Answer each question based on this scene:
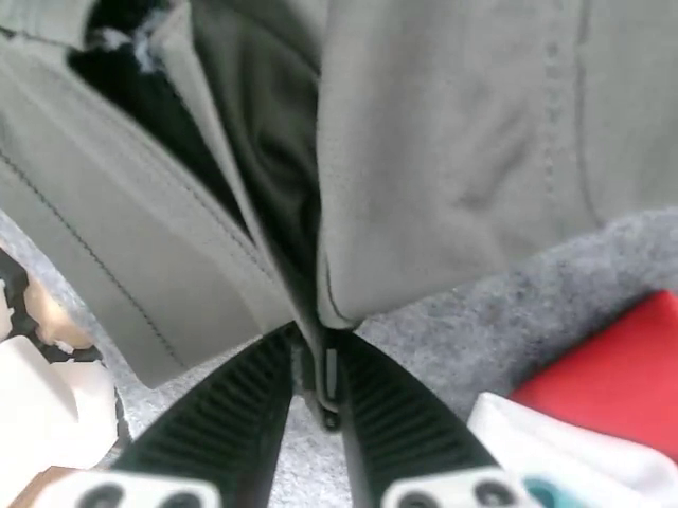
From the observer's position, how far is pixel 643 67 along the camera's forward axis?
9.1cm

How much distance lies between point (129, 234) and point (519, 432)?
12.3 centimetres

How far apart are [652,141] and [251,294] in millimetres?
108

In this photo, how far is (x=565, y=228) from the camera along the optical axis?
0.11 metres

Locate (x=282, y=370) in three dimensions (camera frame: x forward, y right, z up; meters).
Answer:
(0.111, -0.016, -0.027)

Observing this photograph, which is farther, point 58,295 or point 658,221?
point 58,295

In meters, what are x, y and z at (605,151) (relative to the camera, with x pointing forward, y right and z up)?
(0.099, 0.053, 0.021)

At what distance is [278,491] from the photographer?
208 millimetres

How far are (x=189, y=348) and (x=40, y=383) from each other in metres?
0.05

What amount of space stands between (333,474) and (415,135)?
0.14m

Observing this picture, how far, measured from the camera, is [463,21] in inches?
3.69

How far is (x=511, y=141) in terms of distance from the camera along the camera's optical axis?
102mm

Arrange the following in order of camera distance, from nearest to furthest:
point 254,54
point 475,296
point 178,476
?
point 178,476
point 254,54
point 475,296

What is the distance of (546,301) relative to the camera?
0.13 meters

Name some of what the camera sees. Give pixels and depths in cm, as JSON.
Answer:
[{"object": "red cloth", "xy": [625, 372], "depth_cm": 11.6}]

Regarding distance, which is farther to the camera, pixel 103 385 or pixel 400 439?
pixel 103 385

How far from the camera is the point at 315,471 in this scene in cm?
19.5

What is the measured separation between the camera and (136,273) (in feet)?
0.49
